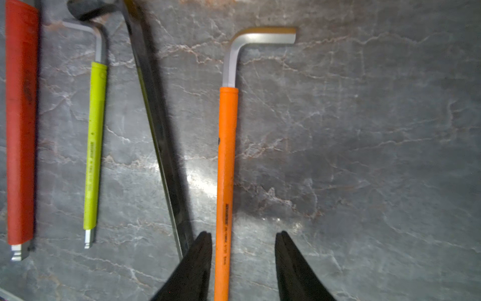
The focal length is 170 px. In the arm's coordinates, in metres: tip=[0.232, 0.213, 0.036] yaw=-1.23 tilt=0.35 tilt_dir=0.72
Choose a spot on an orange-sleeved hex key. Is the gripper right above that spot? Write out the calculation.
Orange-sleeved hex key: pixel (256, 34)
Going straight down, the gripper lands at: (247, 216)
Gap right in the picture ≈ 0.006 m
Gap up in the picture ≈ 0.108 m
Picture right, in the arm's axes = (cos(yaw), sin(yaw)) = (cos(-1.23), sin(-1.23)) = (0.334, -0.942)
Picture up, in the arm's axes = (-sin(yaw), cos(yaw)) = (0.942, 0.334)
Move = gap right × picture right + gap up × picture up = 0.006 × (0.334, -0.942) + 0.108 × (0.942, 0.334) = (0.104, 0.030) m
Goal = tip + move = (0.232, 0.213) + (0.104, 0.030) = (0.336, 0.243) m
Length of the move = √(0.104² + 0.030²) = 0.108 m
Lined up (within 0.02 m)? 0.108 ≥ 0.02, so no
